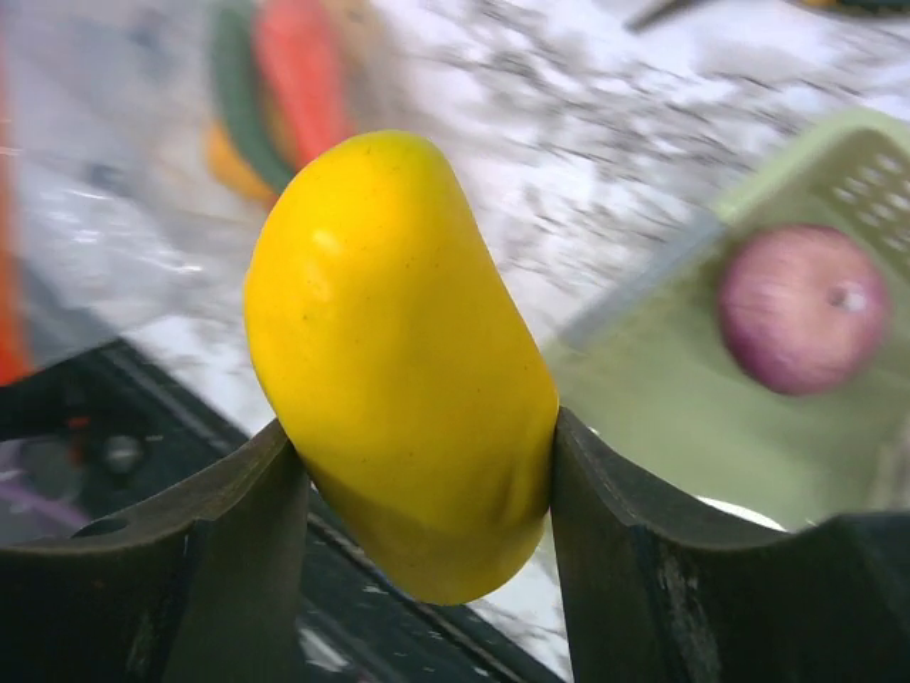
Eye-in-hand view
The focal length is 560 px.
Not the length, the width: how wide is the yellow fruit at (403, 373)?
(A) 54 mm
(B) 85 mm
(A) 54 mm

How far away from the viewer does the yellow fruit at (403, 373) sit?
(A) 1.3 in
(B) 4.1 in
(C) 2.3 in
(B) 4.1 in

